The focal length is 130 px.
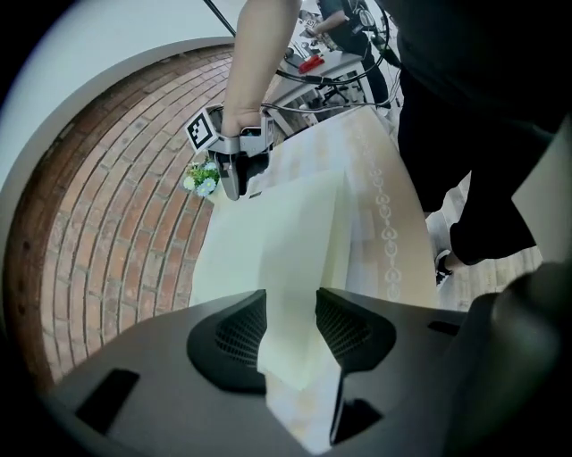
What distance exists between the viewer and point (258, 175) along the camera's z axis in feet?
1.33

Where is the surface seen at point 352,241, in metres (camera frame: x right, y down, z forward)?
(0.090, 0.022, 0.175)

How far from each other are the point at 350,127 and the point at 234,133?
0.25m

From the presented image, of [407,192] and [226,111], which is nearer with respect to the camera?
[407,192]

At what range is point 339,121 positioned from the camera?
279 millimetres

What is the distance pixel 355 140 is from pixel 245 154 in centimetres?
23.3

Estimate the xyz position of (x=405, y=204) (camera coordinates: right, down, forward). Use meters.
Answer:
(0.157, -0.028, 0.146)

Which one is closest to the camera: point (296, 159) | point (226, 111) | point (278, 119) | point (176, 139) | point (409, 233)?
point (409, 233)

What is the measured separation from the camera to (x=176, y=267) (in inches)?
15.08

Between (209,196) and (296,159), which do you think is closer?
(296,159)

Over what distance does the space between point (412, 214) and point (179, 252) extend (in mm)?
617

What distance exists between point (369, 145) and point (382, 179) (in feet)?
0.28

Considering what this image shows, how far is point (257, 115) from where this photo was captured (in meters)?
0.20

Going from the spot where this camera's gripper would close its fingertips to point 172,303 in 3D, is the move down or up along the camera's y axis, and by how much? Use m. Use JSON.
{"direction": "down", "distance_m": 0.218}

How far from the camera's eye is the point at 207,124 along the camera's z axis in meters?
0.18

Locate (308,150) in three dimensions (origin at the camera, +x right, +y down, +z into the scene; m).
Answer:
(0.052, -0.185, 0.304)

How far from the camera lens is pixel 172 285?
0.36m

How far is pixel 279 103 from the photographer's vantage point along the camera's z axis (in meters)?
0.81

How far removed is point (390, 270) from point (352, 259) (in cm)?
4.9

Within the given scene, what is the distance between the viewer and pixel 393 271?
13.1 cm

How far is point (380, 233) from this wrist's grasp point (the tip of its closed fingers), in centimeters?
12.9

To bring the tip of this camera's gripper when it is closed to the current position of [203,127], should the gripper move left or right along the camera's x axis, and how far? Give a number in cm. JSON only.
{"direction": "left", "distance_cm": 15.9}

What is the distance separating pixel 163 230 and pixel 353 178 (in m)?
0.57

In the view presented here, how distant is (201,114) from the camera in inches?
6.83

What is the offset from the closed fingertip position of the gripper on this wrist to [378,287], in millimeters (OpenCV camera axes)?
(100, 21, 25)

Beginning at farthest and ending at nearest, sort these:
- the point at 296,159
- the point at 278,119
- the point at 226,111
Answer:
the point at 278,119
the point at 296,159
the point at 226,111

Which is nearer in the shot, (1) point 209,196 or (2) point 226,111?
(2) point 226,111
